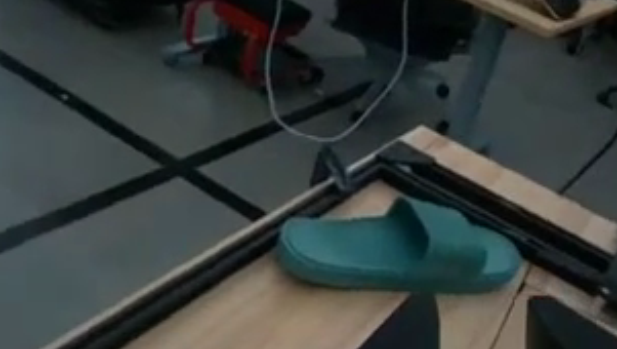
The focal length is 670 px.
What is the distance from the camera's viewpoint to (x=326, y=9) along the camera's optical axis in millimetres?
3242

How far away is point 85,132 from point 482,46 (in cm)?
153.2

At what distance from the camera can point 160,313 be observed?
59.1 cm

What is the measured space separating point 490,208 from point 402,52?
2123mm

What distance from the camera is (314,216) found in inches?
29.28

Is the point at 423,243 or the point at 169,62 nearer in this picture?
the point at 423,243

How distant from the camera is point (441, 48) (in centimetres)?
283.5

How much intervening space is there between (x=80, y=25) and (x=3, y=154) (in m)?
1.155

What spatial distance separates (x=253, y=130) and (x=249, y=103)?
231 millimetres

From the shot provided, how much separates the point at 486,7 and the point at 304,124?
1109 millimetres

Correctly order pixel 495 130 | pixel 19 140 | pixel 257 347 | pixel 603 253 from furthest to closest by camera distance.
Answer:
pixel 495 130 → pixel 19 140 → pixel 603 253 → pixel 257 347

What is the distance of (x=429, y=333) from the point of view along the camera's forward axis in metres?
0.087

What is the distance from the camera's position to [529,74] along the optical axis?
3800 mm

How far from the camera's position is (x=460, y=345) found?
617 millimetres

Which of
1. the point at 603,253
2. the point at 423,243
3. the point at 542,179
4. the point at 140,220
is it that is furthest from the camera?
the point at 542,179

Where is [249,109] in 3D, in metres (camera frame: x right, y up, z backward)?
(-0.240, 0.273, -2.951)

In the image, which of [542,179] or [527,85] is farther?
[527,85]

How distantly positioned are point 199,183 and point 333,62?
1.351m

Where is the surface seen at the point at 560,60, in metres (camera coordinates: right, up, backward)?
(1.618, 0.737, -4.113)

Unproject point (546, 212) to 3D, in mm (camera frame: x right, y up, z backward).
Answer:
(317, -50, -848)

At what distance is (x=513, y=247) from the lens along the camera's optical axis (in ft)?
2.333

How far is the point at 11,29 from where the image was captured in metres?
3.137

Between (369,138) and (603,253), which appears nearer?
(603,253)
